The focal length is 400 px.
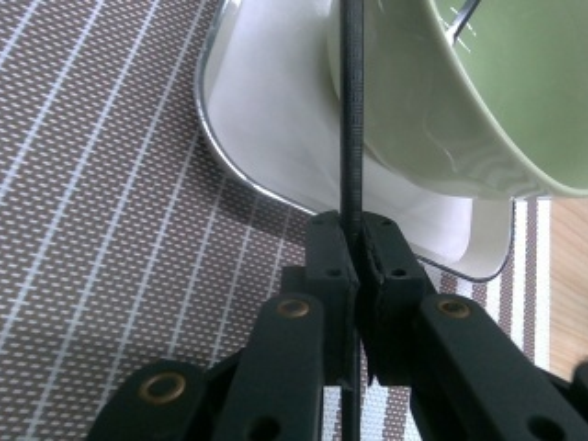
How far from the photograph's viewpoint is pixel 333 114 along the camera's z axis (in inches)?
6.15

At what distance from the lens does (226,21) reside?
138 millimetres

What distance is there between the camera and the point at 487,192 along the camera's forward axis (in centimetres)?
12.3

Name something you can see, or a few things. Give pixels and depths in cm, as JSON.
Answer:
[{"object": "white tray", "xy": [269, 101], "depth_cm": 14.1}, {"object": "small green bowl", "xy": [508, 83], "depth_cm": 17.5}, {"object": "thin black stick", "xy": [350, 111], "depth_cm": 9.0}]

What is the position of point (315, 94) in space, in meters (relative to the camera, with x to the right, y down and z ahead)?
(0.008, -0.049, 0.153)

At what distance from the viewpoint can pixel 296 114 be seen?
0.482ft

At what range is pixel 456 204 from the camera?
0.611 feet

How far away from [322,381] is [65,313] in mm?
76

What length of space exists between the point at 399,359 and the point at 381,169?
99mm

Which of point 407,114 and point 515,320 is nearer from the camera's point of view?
point 407,114

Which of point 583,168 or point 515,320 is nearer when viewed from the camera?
point 583,168

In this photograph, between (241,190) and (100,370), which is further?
(241,190)

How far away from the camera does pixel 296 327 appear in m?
0.067

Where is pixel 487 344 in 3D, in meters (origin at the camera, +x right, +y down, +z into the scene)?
(0.031, 0.020, 0.062)

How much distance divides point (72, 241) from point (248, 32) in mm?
91

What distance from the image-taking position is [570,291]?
23.7 centimetres

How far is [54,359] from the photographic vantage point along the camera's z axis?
3.93 inches

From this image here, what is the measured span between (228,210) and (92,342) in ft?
0.174
